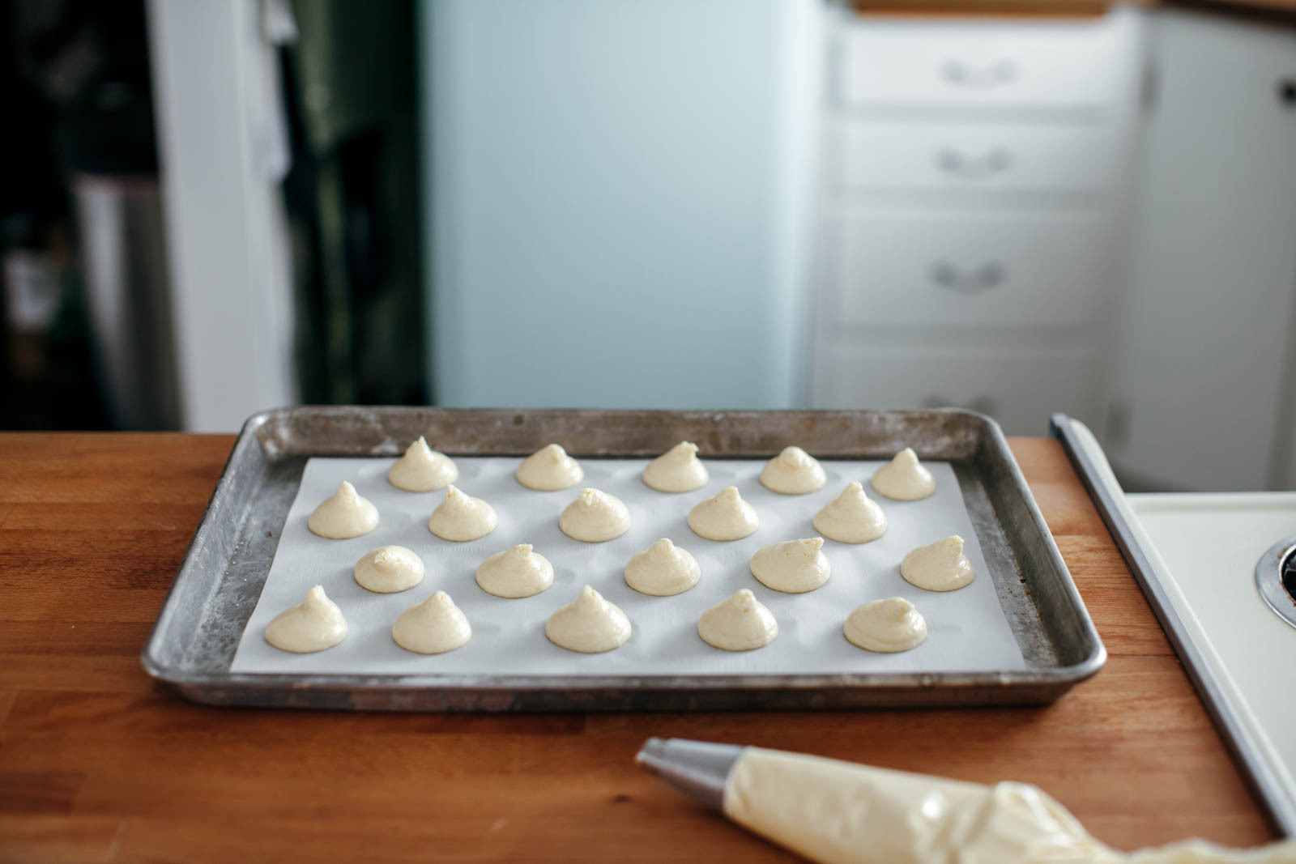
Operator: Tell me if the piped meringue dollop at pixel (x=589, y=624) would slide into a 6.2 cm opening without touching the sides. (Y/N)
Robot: Y
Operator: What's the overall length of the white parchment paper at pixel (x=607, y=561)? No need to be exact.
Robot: approx. 40 cm
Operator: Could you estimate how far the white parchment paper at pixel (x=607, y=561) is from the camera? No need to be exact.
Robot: approx. 105 cm
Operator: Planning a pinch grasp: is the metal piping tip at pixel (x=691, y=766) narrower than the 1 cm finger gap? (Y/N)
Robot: N
